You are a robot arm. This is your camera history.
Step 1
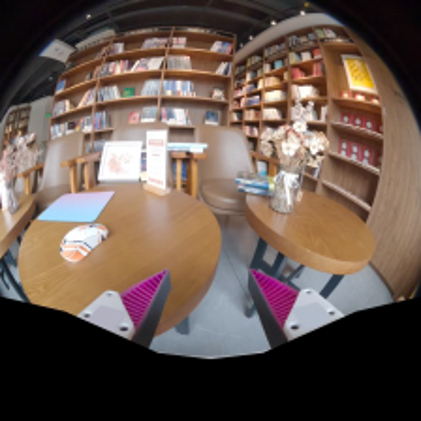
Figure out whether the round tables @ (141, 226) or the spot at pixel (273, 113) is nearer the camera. The round tables @ (141, 226).
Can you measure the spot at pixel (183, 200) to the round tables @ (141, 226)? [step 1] 0.18 meters.
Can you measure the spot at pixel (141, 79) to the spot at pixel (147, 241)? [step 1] 2.29 meters.
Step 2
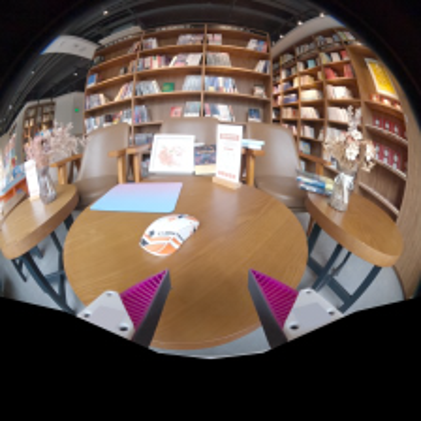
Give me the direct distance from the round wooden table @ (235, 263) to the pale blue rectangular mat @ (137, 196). 0.36 meters.
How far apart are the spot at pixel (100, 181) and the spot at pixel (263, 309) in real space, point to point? 1.14 meters.
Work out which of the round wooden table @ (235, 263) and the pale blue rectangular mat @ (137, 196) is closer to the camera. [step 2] The round wooden table.
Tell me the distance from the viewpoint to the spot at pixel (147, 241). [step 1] 0.31 meters.
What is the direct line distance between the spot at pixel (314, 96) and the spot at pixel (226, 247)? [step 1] 2.23 meters.
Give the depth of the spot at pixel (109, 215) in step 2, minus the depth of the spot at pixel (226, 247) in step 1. -0.77 meters.
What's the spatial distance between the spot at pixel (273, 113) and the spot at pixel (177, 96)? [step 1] 1.76 meters.
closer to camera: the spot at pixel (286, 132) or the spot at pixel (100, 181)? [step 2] The spot at pixel (100, 181).
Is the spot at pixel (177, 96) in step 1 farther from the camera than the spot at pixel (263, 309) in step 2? Yes.
